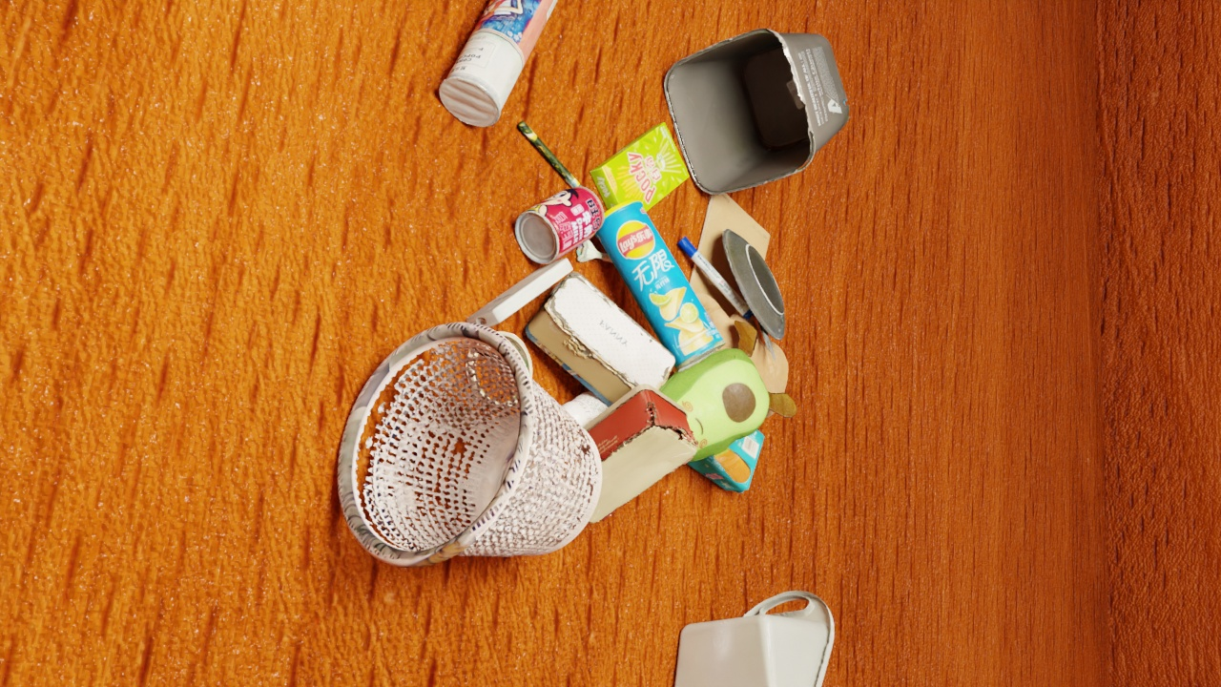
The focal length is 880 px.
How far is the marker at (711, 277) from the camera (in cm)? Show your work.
Opposite edges: (679, 239), (750, 317)
Actual size parallel to the image plane ≈ 14.8 cm
Size in pixels = √((750 - 679)² + (317 - 239)²) = 105 px
Depth = focal length × actual size / size in pixels = 880 × 14.8 / 105 = 124.0 cm
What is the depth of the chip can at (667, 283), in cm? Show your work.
Opposite edges: (612, 209), (702, 356)
Actual size parallel to the image plane ≈ 21.2 cm
Size in pixels = √((702 - 612)² + (356 - 209)²) = 172 px
Depth = focal length × actual size / size in pixels = 880 × 21.2 / 172 = 108.5 cm
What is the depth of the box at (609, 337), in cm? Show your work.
Opposite edges: (550, 292), (660, 386)
Actual size parallel to the image plane ≈ 16.9 cm
Size in pixels = √((660 - 550)² + (386 - 292)²) = 145 px
Depth = focal length × actual size / size in pixels = 880 × 16.9 / 145 = 102.6 cm
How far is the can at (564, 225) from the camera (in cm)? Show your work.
Opposite edges: (520, 247), (601, 203)
Actual size parallel to the image plane ≈ 10.9 cm
Size in pixels = √((601 - 520)² + (247 - 203)²) = 92 px
Depth = focal length × actual size / size in pixels = 880 × 10.9 / 92 = 104.3 cm
